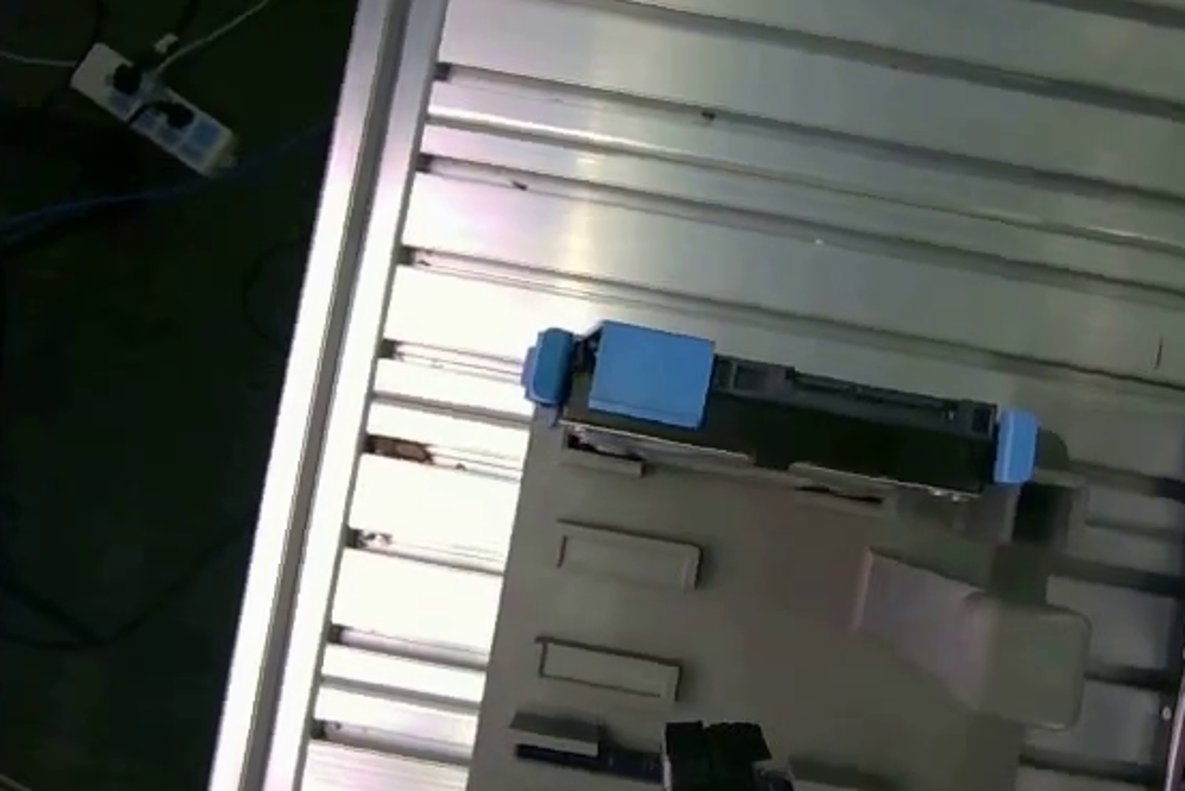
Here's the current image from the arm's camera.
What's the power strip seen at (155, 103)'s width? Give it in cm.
I'd put it at 7.4 cm.
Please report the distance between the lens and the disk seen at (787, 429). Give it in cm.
I'd estimate 19.9 cm.
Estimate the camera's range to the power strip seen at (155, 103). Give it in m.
It's roughly 1.165 m from the lens.
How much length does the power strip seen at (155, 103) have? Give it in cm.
23.7 cm end to end.
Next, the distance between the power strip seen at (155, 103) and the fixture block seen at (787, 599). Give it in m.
That's roughly 1.226 m.
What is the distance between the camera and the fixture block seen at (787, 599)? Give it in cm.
Estimated at 34.3 cm.
